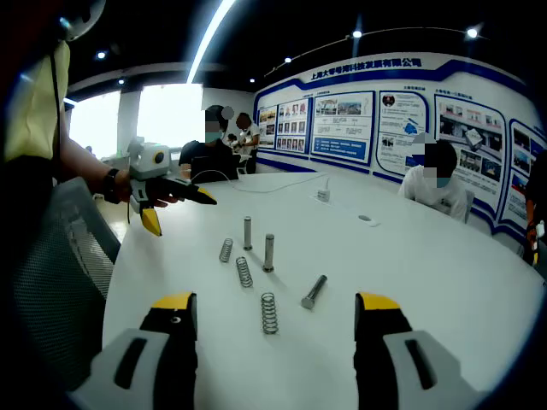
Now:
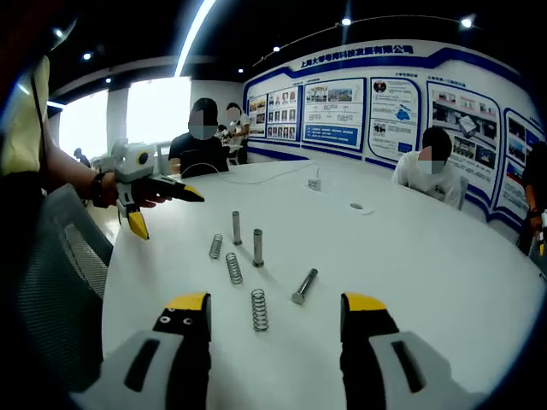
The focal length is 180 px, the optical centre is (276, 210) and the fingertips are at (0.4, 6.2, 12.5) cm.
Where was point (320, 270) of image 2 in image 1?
[329, 277]
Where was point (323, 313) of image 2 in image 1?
[332, 317]
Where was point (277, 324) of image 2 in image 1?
[286, 327]
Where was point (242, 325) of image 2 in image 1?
[251, 328]
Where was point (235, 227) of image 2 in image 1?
[246, 233]
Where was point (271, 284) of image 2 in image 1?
[280, 288]
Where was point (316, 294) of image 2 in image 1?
[325, 299]
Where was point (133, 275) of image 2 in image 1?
[141, 273]
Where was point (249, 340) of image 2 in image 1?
[257, 342]
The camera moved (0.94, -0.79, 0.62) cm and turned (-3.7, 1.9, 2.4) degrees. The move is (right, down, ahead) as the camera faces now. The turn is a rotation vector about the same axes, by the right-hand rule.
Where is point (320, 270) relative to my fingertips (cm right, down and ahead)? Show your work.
In image 1: (329, 277)
Lens distortion: small
Corrected for the turn = (329, 277) rotated by (3.7, -1.9, -2.4) degrees = (324, 261)
Parallax in y = 261 - 270 = -9 px, too small to triangulate
Depth ≈ 24.9 cm
Right of the camera ≈ 6.5 cm
Down from the camera ≈ 8.9 cm
From the fingertips = (right, down, depth) - fingertips = (6.5, 8.9, 24.9) - (0.4, 6.2, 12.5) = (6.1, 2.7, 12.4) cm
If I closed now, would that point be between the fingertips? no
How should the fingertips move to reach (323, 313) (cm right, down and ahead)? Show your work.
In image 1: (332, 317)
Lens distortion: too large to triangulate
Depth ≈ 18.1 cm
Right of the camera ≈ 5.5 cm
Down from the camera ≈ 12.0 cm
From the fingertips = (right, down, depth) - fingertips = (5.5, 12.0, 18.1) - (0.4, 6.2, 12.5) = (5.1, 5.8, 5.6) cm
If I closed now, would that point be between the fingertips? no
